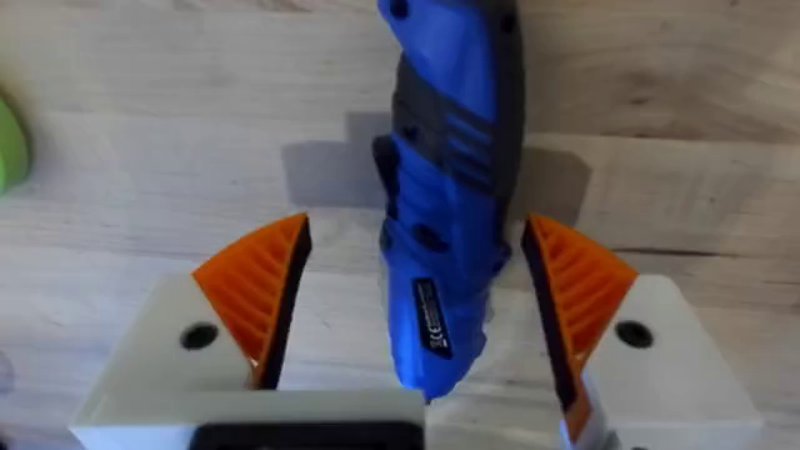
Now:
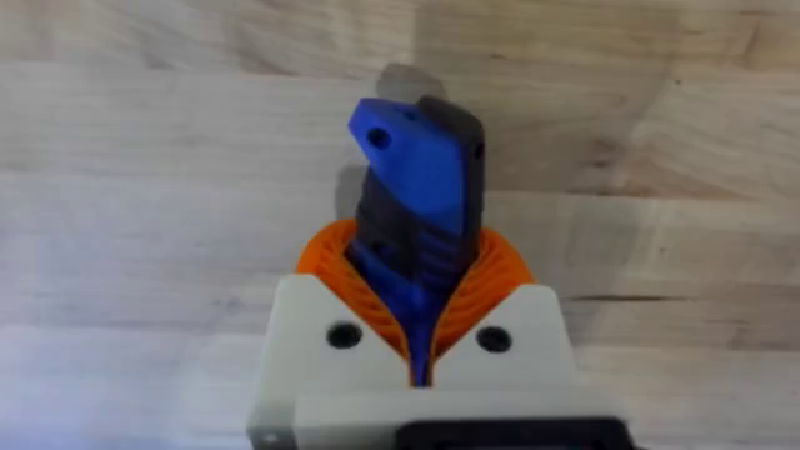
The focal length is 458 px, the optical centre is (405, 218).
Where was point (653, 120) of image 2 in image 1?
[702, 49]
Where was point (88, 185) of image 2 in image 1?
[134, 126]
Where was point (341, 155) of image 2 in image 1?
[356, 94]
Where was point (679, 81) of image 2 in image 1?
[734, 3]
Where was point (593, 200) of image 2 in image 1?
[629, 142]
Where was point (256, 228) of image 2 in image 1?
[284, 168]
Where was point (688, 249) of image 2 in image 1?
[743, 199]
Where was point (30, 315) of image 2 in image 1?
[100, 244]
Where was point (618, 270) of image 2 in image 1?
[658, 221]
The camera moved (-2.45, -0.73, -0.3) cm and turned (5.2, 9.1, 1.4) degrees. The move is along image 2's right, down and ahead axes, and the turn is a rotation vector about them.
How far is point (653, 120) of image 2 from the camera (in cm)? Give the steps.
Match in image 1: (702, 49)
Lens distortion: small
Without the rotation = (702, 49) rotated by (-5.2, -9.1, -1.4) degrees = (598, 101)
Shift in x = 598 - 653 = -55 px
Pixels from centre = 598 - 405 = 193 px
Depth = (focal length × move right - pixels from centre × move ahead) / shift = (458 × (-2.45) - 193 × (-0.3)) / (-55) = (-1122.1 - (-57.9)) / (-55) = -1064.2 / (-55) = 19.3 cm
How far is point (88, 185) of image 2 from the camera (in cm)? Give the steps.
Match in image 1: (134, 126)
Lens distortion: small
Without the rotation = (134, 126) rotated by (-5.2, -9.1, -1.4) degrees = (28, 169)
Shift in x = 28 - 88 = -60 px
Pixels from centre = 28 - 405 = -377 px
Depth = (focal length × move right - pixels from centre × move ahead) / shift = (458 × (-2.45) - (-377) × (-0.3)) / (-60) = (-1122.1 - 113.1) / (-60) = -1235.2 / (-60) = 20.6 cm
